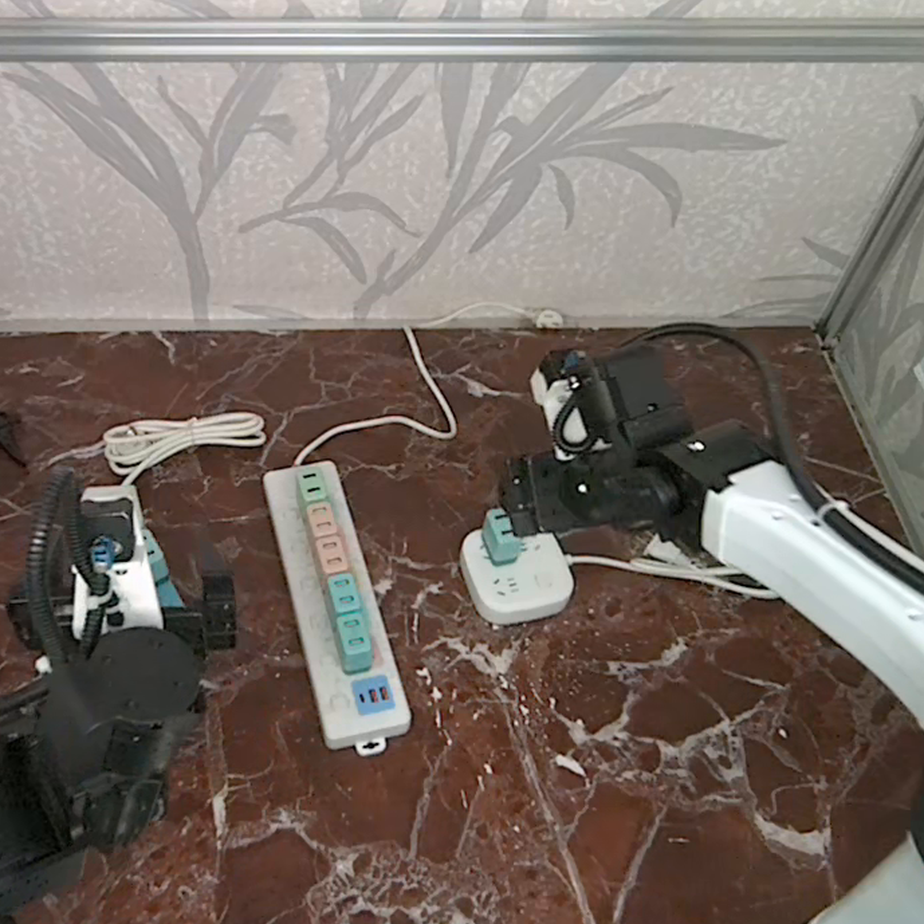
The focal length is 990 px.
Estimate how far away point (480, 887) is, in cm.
82.9
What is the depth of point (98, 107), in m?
1.053
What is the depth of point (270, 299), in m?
1.265
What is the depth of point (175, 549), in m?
1.048
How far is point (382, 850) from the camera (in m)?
0.850
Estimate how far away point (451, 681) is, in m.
0.950
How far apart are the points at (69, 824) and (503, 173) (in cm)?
85.5
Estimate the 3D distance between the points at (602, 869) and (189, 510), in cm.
53.4
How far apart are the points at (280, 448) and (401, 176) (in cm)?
34.0
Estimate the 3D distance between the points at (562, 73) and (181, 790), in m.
0.802
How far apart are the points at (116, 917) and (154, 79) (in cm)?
79.7
